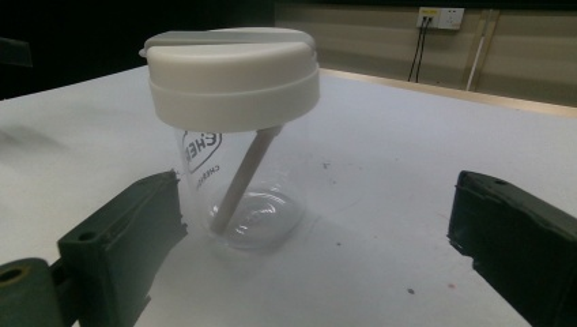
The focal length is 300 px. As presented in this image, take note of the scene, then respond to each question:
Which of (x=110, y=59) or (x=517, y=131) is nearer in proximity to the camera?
(x=517, y=131)

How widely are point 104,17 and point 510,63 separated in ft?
4.76

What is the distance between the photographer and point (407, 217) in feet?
0.66

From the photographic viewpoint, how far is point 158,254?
7.0 cm

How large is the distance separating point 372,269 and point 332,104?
9.77 inches

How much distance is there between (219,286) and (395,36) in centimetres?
144.6

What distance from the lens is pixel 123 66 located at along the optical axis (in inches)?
32.86

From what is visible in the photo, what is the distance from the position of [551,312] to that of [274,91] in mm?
103

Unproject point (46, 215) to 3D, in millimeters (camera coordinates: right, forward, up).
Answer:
(-173, 211, -38)

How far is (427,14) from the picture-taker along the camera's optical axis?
1.25m

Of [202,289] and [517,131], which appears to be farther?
[517,131]

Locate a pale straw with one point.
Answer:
(241, 181)

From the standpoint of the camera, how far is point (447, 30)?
1245 millimetres

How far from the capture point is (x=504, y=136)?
29.3 centimetres

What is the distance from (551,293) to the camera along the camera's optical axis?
6.4 cm

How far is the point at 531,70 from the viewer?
3.856 feet

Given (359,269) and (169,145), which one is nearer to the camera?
(359,269)

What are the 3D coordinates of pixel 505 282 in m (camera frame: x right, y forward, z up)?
(0.055, 0.074, -0.030)
